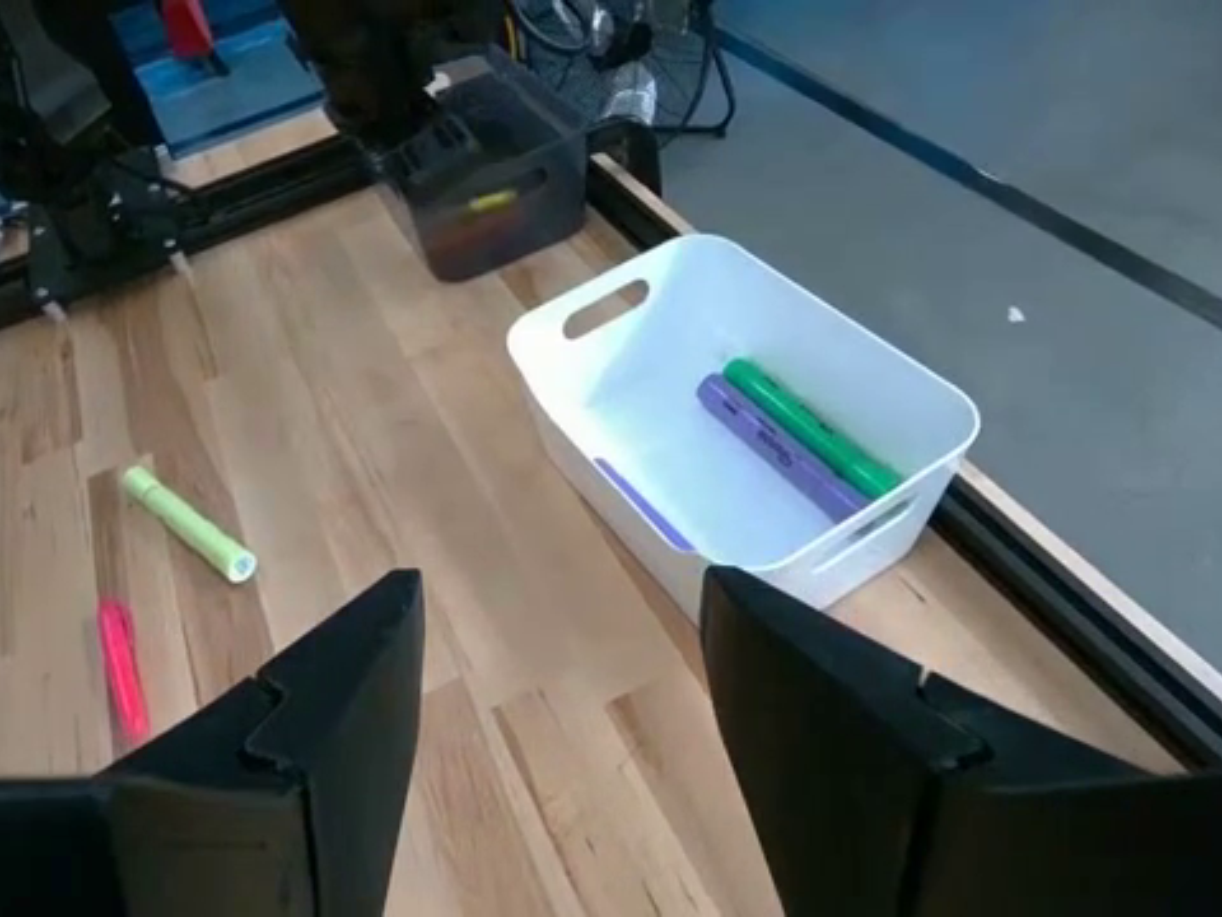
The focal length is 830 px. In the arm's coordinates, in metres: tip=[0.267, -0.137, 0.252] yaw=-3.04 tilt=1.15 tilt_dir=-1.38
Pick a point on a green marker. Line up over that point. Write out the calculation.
Green marker: pixel (798, 419)
Spot straight below the gripper: below the image
Error right in the image ≈ 0.106 m
Error up in the image ≈ 0.252 m
Image right, in the arm's axes = (cos(yaw), sin(yaw)) = (cos(-3.04), sin(-3.04)) = (-0.995, -0.101)
Image up, in the arm's axes = (-sin(yaw), cos(yaw)) = (0.101, -0.995)
Move = error right * image right + error up * image up = 0.106 * (-0.995, -0.101) + 0.252 * (0.101, -0.995) = (-0.080, -0.261) m
Goal = tip + move = (0.267, -0.137) + (-0.080, -0.261) = (0.187, -0.398) m
Distance to move = sqrt((-0.080)^2 + (-0.261)^2) = 0.273 m
Already lined up (within 0.02 m)? 0.273 >= 0.02, so no
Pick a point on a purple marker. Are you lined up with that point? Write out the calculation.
Purple marker: pixel (803, 469)
Spot straight below the gripper: below the image
Error right in the image ≈ 0.102 m
Error up in the image ≈ 0.223 m
Image right, in the arm's axes = (cos(yaw), sin(yaw)) = (cos(-3.04), sin(-3.04)) = (-0.995, -0.101)
Image up, in the arm's axes = (-sin(yaw), cos(yaw)) = (0.101, -0.995)
Move = error right * image right + error up * image up = 0.102 * (-0.995, -0.101) + 0.223 * (0.101, -0.995) = (-0.079, -0.232) m
Goal = tip + move = (0.267, -0.137) + (-0.079, -0.232) = (0.188, -0.369) m
Distance to move = sqrt((-0.079)^2 + (-0.232)^2) = 0.245 m
Lined up (within 0.02 m)? 0.245 >= 0.02, so no
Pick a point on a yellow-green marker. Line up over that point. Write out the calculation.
Yellow-green marker: pixel (192, 526)
Spot straight below the gripper: below the image
Error right in the image ≈ -0.233 m
Error up in the image ≈ 0.238 m
Image right, in the arm's axes = (cos(yaw), sin(yaw)) = (cos(-3.04), sin(-3.04)) = (-0.995, -0.101)
Image up, in the arm's axes = (-sin(yaw), cos(yaw)) = (0.101, -0.995)
Move = error right * image right + error up * image up = -0.233 * (-0.995, -0.101) + 0.238 * (0.101, -0.995) = (0.256, -0.213) m
Goal = tip + move = (0.267, -0.137) + (0.256, -0.213) = (0.523, -0.350) m
Distance to move = sqrt(0.256^2 + (-0.213)^2) = 0.333 m
Already lined up (within 0.02 m)? 0.333 >= 0.02, so no
